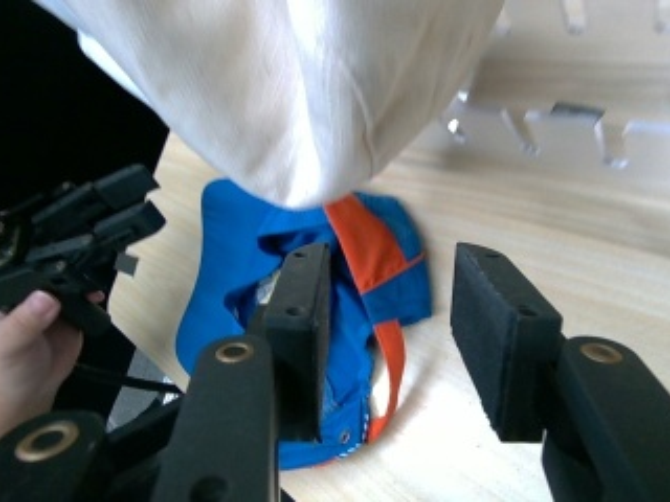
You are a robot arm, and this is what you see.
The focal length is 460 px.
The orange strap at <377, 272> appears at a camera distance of 26 cm.
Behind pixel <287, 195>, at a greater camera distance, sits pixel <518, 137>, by 6 cm.
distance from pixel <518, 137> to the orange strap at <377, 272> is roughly 10 cm
